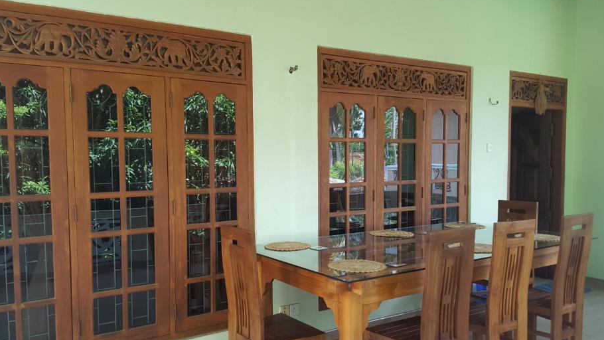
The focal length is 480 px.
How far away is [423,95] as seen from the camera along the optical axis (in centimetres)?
442

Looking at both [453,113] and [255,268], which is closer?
[255,268]

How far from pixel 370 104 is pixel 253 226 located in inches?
58.1

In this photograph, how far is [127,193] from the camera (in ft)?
10.1

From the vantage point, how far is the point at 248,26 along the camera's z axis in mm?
3477

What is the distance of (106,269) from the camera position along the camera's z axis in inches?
119

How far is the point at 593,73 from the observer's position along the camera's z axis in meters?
5.40

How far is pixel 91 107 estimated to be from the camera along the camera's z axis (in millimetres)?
2979

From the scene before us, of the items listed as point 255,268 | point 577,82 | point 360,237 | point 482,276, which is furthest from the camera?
point 577,82

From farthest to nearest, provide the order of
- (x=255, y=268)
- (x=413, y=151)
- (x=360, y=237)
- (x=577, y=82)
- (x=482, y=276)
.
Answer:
1. (x=577, y=82)
2. (x=413, y=151)
3. (x=360, y=237)
4. (x=482, y=276)
5. (x=255, y=268)

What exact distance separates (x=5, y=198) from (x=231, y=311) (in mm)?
1445

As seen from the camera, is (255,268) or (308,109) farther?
(308,109)

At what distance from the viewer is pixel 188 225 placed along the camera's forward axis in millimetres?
3305

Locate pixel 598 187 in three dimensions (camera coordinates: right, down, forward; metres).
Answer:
(3.37, 0.20, 5.38)

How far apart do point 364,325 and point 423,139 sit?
7.84 feet

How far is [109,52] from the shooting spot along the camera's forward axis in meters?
3.03

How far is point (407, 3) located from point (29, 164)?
329cm

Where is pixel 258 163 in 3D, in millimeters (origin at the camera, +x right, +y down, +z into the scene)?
(-325, -47, 3564)

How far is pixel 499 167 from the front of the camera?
5.00 meters

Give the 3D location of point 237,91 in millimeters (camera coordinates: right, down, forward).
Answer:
(-466, -568, 3472)

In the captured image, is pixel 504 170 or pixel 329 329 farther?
pixel 504 170

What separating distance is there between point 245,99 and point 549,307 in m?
2.56

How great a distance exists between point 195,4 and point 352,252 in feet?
6.47
